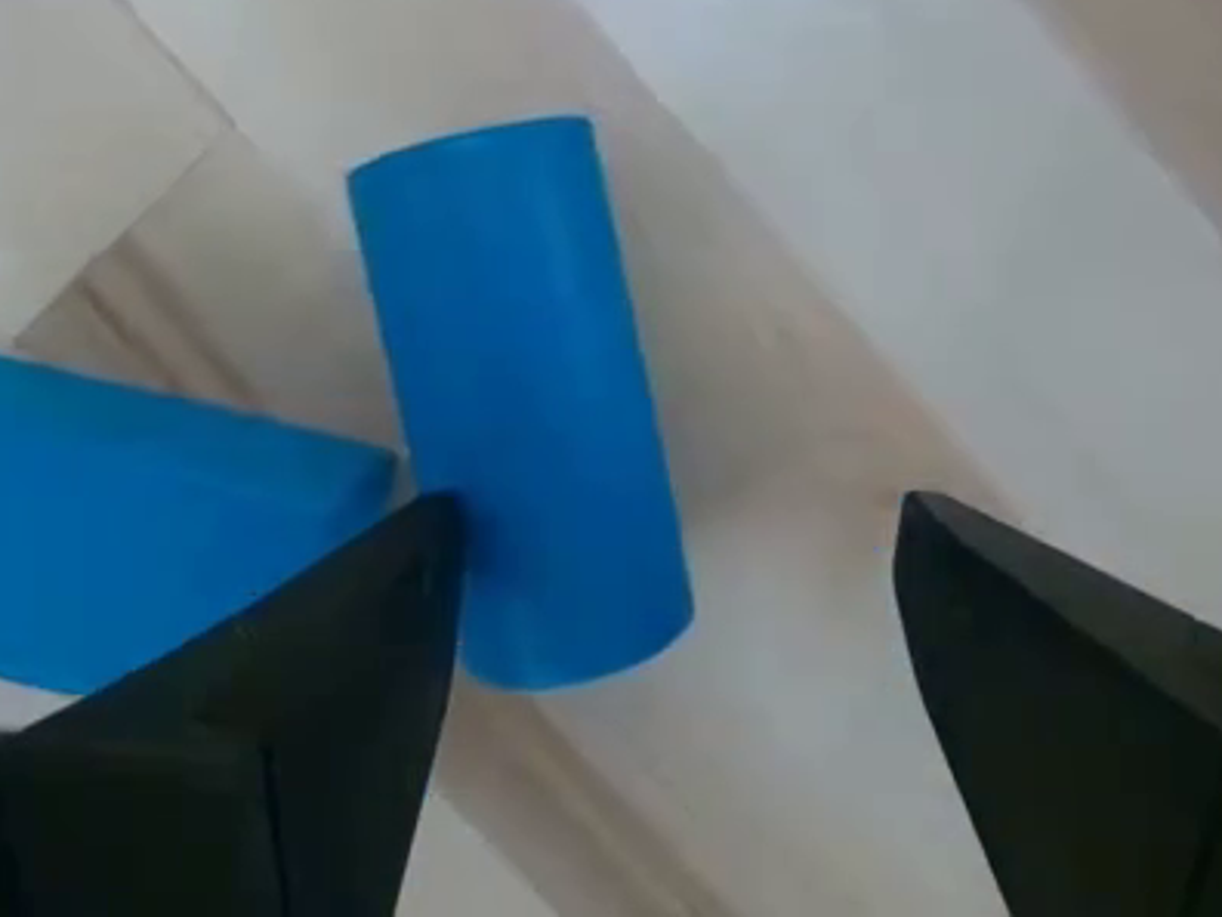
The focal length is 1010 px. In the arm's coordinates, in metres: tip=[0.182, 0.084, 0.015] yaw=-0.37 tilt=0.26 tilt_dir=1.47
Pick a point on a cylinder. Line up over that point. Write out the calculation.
Cylinder: pixel (516, 390)
Going straight down, the gripper lands at: (684, 525)
Gap right in the picture ≈ -0.018 m
Gap up in the picture ≈ 0.017 m
Picture right, in the arm's axes = (cos(yaw), sin(yaw)) = (cos(-0.37), sin(-0.37)) = (0.932, -0.362)
Picture up, in the arm's axes = (-sin(yaw), cos(yaw)) = (0.362, 0.932)
Move = gap right * picture right + gap up * picture up = -0.018 * (0.932, -0.362) + 0.017 * (0.362, 0.932) = (-0.011, 0.022) m
Goal = tip + move = (0.182, 0.084) + (-0.011, 0.022) = (0.171, 0.106) m
Length of the move = sqrt((-0.011)^2 + 0.022^2) = 0.025 m
Already lined up (within 0.02 m)? 0.025 >= 0.02, so no
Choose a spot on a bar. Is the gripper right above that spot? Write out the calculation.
Bar: pixel (50, 532)
Going straight down, the gripper lands at: (684, 525)
Gap right in the picture ≈ -0.070 m
Gap up in the picture ≈ 0.001 m
Picture right, in the arm's axes = (cos(yaw), sin(yaw)) = (cos(-0.37), sin(-0.37)) = (0.932, -0.362)
Picture up, in the arm's axes = (-sin(yaw), cos(yaw)) = (0.362, 0.932)
Move = gap right * picture right + gap up * picture up = -0.070 * (0.932, -0.362) + 0.001 * (0.362, 0.932) = (-0.065, 0.026) m
Goal = tip + move = (0.182, 0.084) + (-0.065, 0.026) = (0.117, 0.110) m
Length of the move = sqrt((-0.065)^2 + 0.026^2) = 0.070 m
Lined up (within 0.02 m)? 0.070 >= 0.02, so no
